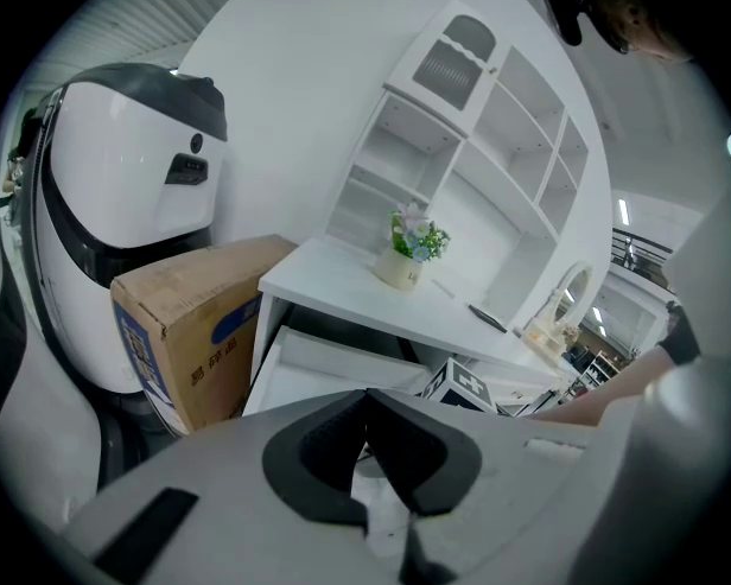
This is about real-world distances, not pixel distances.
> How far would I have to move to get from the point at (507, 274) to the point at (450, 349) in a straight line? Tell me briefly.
I'd say 36.1in.
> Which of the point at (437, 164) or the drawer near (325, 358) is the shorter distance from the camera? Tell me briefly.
The drawer near (325, 358) is the nearer one.
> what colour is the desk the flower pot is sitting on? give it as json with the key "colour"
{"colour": "white"}
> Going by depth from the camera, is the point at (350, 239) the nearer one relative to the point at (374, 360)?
Nope.
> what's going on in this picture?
a gripper is in front of a desk with shelves above it, an open drawer and a pot of flowers on top, with a cardboard box and a big machine off to the left.
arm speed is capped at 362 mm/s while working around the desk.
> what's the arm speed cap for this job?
362 mm/s
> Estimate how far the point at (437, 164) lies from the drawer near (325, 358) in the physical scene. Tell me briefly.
Straight line: 27.9in.
